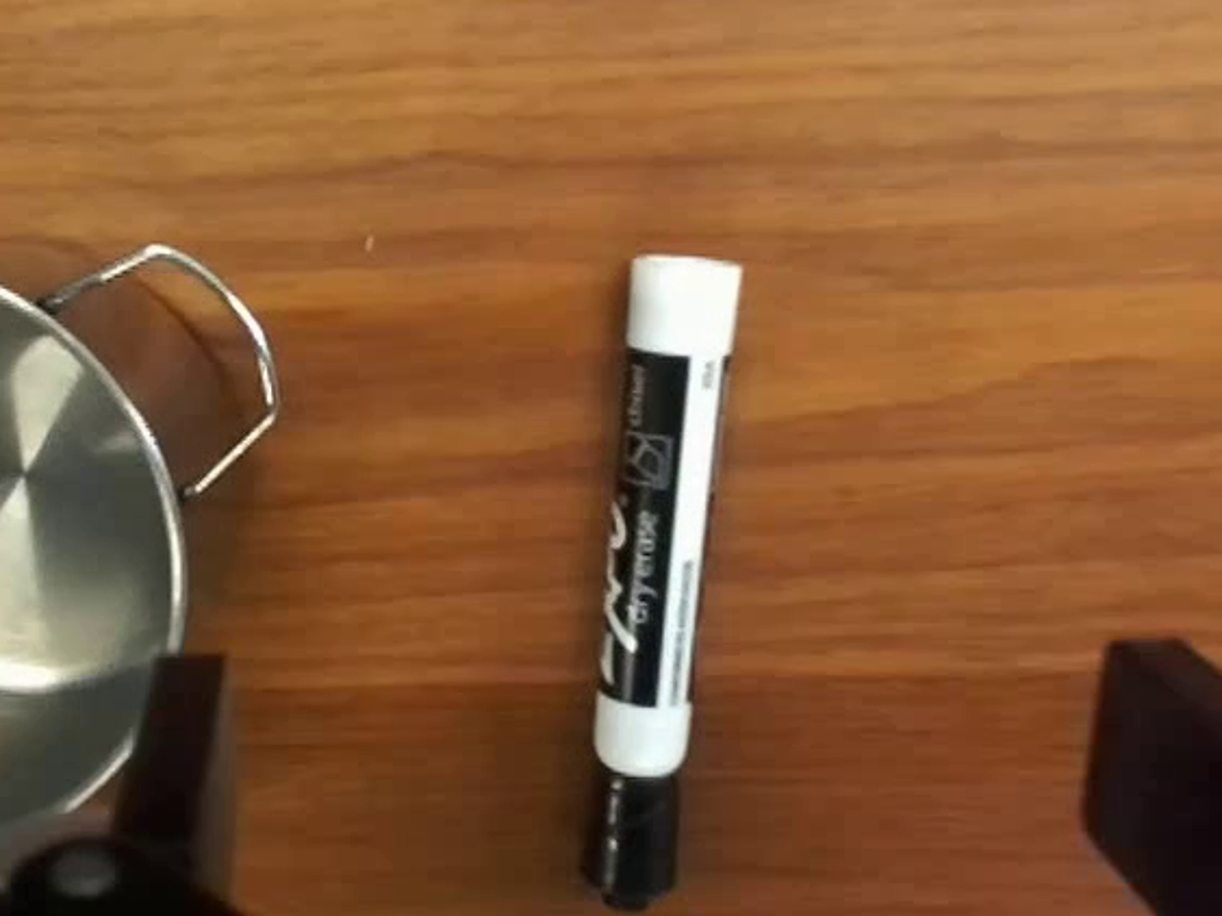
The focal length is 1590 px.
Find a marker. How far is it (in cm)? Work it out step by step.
Pixel: (686, 287)
Edge pixels: (624, 909), (687, 256)
Span in the image = sqrt((687 - 624)^2 + (909 - 256)^2) = 656 px
Physical span ≈ 12.4 cm
Depth = focal length * physical span / span in the image = 1590 * 12.4 / 656 = 30.1 cm
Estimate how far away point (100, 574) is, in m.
0.315
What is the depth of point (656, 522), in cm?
28.5
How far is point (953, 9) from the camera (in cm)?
27.3
